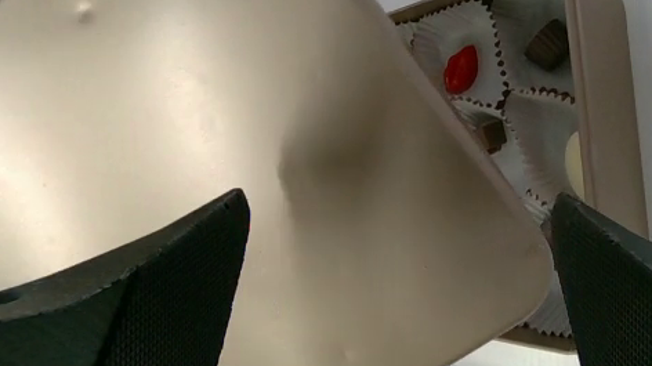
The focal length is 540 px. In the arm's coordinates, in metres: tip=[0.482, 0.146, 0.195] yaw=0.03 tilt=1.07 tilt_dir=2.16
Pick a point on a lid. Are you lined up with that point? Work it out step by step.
Lid: pixel (189, 50)
Spot straight below the gripper: (452, 200)
Error right in the picture ≈ -0.051 m
Error up in the picture ≈ 0.045 m
Picture right, in the arm's axes = (cos(yaw), sin(yaw)) = (cos(0.03), sin(0.03)) = (1.000, 0.030)
Picture up, in the arm's axes = (-sin(yaw), cos(yaw)) = (-0.030, 1.000)
Move = error right × picture right + error up × picture up = -0.051 × (1.000, 0.030) + 0.045 × (-0.030, 1.000) = (-0.052, 0.043) m
New position = tip + move = (0.482, 0.146) + (-0.052, 0.043) = (0.430, 0.189) m
Distance to move = √((-0.052)² + 0.043²) = 0.067 m
Lined up (within 0.02 m)? 0.067 ≥ 0.02, so no
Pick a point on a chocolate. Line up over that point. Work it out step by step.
Chocolate: pixel (549, 47)
Spot straight below the gripper: (452, 200)
Error right in the picture ≈ -0.043 m, after correcting for the viewing angle (in raw pixels, the point is right of the landing spot)
Error up in the picture ≈ 0.065 m
Picture right, in the arm's axes = (cos(yaw), sin(yaw)) = (cos(0.03), sin(0.03)) = (1.000, 0.030)
Picture up, in the arm's axes = (-sin(yaw), cos(yaw)) = (-0.030, 1.000)
Move = error right × picture right + error up × picture up = -0.043 × (1.000, 0.030) + 0.065 × (-0.030, 1.000) = (-0.045, 0.064) m
New position = tip + move = (0.482, 0.146) + (-0.045, 0.064) = (0.437, 0.210) m
Distance to move = √((-0.045)² + 0.064²) = 0.078 m
Lined up before the move (within 0.02 m)? 0.078 ≥ 0.02, so no
